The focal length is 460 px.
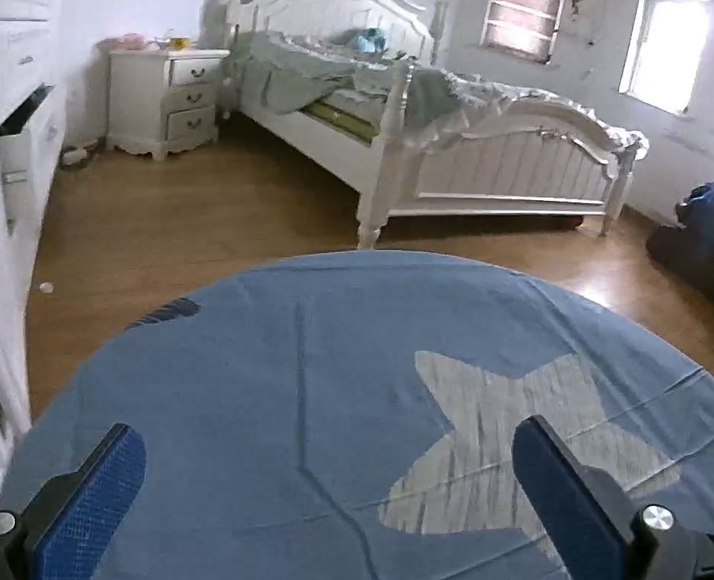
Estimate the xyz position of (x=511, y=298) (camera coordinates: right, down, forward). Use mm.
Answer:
(136, 8, 388)

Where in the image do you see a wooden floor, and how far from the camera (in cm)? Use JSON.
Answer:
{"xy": [227, 218], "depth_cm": 176.3}

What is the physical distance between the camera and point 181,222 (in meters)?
1.672

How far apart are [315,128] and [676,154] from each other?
9.402 feet

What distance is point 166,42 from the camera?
6.732 ft

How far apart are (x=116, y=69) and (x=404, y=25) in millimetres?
2370

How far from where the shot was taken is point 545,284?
42.7cm

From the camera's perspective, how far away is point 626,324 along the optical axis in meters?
0.391

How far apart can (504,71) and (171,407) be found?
14.062 feet

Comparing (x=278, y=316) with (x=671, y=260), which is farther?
(x=671, y=260)

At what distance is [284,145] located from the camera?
276.2 cm

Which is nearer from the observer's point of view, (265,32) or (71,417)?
(71,417)

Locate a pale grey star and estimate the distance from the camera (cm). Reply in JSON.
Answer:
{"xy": [480, 434], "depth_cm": 25.7}

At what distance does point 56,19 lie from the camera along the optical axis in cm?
131.2

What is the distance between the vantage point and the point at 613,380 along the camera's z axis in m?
0.320

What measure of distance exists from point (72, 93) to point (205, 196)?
3.247ft

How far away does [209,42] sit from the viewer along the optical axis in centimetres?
273.1

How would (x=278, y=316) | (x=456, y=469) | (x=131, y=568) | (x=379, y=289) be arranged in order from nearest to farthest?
1. (x=131, y=568)
2. (x=456, y=469)
3. (x=278, y=316)
4. (x=379, y=289)

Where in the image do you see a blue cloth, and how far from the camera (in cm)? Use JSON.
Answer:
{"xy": [264, 397], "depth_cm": 24.7}

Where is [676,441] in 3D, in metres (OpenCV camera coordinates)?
(0.244, 0.112, 0.272)
